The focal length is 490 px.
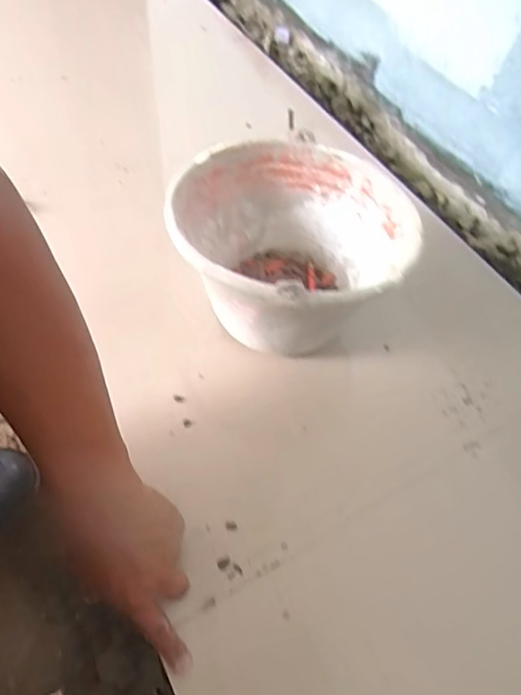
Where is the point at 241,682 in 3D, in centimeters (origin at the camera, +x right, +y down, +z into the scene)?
(-1.6, 28.4, 41.1)

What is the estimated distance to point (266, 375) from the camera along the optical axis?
22.20 inches

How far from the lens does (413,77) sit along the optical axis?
81.5cm

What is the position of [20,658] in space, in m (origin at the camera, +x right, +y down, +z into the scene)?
(-0.217, 0.281, 0.440)

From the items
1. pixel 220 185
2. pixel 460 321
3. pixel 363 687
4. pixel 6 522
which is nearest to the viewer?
pixel 363 687

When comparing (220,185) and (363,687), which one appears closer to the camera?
(363,687)

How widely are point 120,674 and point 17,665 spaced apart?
0.101m

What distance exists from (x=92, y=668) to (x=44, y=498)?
0.530 feet

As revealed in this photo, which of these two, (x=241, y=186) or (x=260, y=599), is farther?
(x=241, y=186)

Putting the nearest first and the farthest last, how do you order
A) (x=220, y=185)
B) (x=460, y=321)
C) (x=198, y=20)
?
(x=220, y=185), (x=460, y=321), (x=198, y=20)

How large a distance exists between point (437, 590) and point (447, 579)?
1.9cm

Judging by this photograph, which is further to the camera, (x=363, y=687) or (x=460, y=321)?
(x=460, y=321)

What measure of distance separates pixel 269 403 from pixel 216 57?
89.1 centimetres

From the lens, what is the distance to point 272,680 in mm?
414

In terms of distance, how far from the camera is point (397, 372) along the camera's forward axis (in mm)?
574

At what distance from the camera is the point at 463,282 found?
67.6cm

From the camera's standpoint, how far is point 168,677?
396mm

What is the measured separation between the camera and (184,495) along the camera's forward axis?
48.2 centimetres

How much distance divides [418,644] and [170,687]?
0.222m

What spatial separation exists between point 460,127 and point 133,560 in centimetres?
79.2

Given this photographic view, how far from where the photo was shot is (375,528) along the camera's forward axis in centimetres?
48.1

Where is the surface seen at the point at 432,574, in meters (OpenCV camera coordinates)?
(0.171, 0.226, 0.484)

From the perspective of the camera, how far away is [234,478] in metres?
0.503
